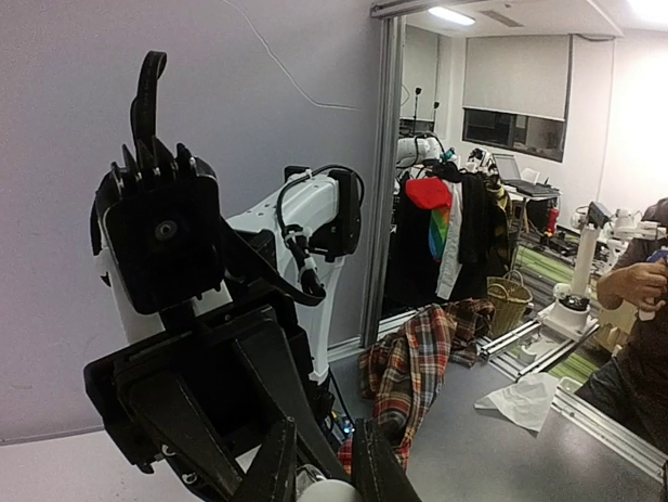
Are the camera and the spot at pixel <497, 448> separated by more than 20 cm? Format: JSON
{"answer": true}
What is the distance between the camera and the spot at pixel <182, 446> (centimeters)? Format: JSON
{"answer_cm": 10.4}
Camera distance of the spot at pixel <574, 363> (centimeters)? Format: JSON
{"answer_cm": 181.4}
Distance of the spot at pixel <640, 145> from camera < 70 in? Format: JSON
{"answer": false}
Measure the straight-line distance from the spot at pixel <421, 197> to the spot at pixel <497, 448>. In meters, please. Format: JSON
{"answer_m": 1.011}
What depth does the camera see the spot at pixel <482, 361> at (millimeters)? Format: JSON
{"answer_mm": 806}
